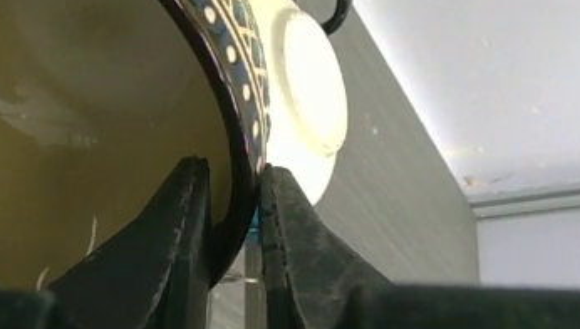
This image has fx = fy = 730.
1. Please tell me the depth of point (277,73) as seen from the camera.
Depth: 0.253 m.
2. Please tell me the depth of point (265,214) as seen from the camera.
Depth: 0.115 m.
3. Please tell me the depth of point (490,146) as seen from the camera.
Depth: 0.955 m.
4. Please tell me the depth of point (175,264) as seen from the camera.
Depth: 0.094 m.
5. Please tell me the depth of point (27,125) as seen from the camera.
Depth: 0.174 m.
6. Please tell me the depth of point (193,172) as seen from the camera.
Depth: 0.137 m.
